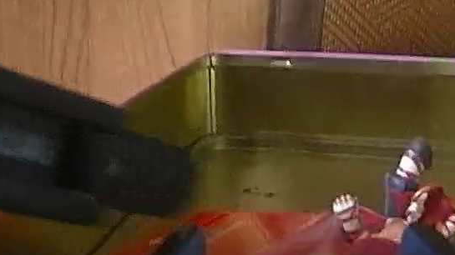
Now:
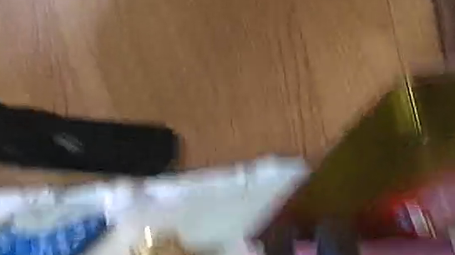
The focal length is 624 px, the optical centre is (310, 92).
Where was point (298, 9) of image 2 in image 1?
out of view
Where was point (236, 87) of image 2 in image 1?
out of view
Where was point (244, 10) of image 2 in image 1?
out of view
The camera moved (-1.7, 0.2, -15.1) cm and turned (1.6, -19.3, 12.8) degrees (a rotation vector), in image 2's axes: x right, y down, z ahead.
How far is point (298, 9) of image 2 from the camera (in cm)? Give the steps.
Match in image 1: out of view, so can't triangulate
Depth ≈ 57.7 cm
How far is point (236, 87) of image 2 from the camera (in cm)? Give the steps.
Match in image 1: out of view, so can't triangulate
Depth ≈ 62.3 cm
